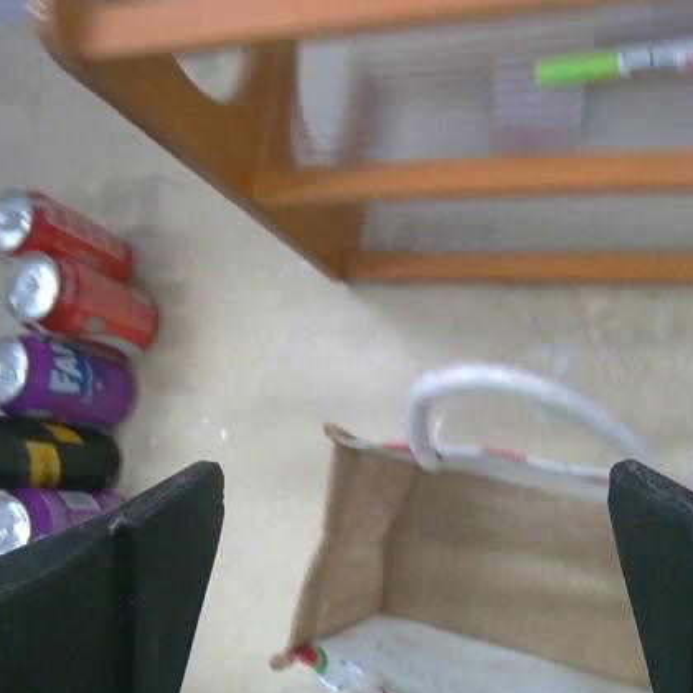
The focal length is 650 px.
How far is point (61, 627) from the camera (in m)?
0.082
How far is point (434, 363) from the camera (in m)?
0.504
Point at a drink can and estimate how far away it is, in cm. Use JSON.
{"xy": [25, 221], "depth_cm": 49.7}
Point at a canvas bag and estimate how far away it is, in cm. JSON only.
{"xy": [466, 614], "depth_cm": 46.4}
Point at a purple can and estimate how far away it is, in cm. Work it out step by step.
Position in the image: (33, 375)
Edge pixels: (52, 417), (63, 344)
Span in the image = sqrt((63 - 52)^2 + (417 - 344)^2) = 74 px
Real span: about 5.8 cm
Depth = focal length * real span / span in the image = 650 * 5.8 / 74 = 50.9 cm
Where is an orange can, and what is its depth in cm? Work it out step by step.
Position in the image: (63, 297)
Edge pixels: (10, 281), (157, 324)
Span in the image = sqrt((157 - 10)^2 + (324 - 281)^2) = 153 px
Real span: about 11.8 cm
Depth = focal length * real span / span in the image = 650 * 11.8 / 153 = 50.1 cm
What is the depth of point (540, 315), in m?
0.485
